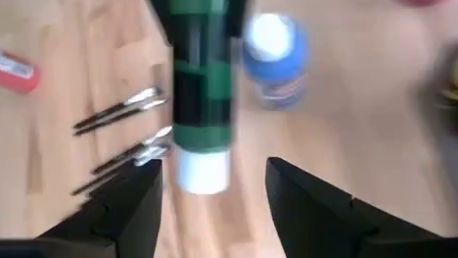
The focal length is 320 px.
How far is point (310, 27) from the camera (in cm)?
36.4
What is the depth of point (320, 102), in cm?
34.8
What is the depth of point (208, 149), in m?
0.15
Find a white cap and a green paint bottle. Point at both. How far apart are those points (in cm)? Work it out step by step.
White cap: pixel (204, 173), depth ≈ 15.8 cm
Green paint bottle: pixel (199, 3), depth ≈ 13.9 cm
Offset across the image ≈ 7.8 cm
Depth offset = 15.8 - 13.9 = 1.9 cm
Total distance = √(offset across the image² + depth offset²) = √(7.8² + 1.9²) = 8.0 cm
